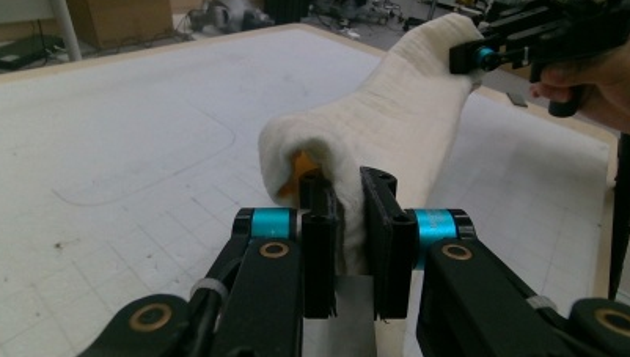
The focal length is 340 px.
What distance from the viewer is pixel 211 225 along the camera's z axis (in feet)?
0.736

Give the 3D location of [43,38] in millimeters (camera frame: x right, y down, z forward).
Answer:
(-1497, -770, 1852)

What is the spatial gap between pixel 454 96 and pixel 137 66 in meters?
0.360

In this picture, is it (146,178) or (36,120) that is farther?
(36,120)

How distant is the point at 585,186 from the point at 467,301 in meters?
0.357

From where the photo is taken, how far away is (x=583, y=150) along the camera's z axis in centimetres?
38.7

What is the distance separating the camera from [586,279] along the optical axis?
0.232 meters

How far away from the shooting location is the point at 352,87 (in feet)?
1.443

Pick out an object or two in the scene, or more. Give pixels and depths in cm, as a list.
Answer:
- cloth (387, 134): 19.6 cm

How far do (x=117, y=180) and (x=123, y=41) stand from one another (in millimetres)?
2381

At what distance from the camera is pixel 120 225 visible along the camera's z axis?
0.703ft

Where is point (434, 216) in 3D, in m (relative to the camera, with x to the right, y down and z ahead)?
(0.030, 0.009, 0.085)

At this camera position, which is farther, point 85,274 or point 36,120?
point 36,120

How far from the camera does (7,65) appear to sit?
170.9 cm

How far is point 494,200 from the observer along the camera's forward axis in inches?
11.35

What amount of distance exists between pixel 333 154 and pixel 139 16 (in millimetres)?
2584

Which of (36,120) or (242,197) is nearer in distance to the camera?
(242,197)

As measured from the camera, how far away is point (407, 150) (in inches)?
7.43
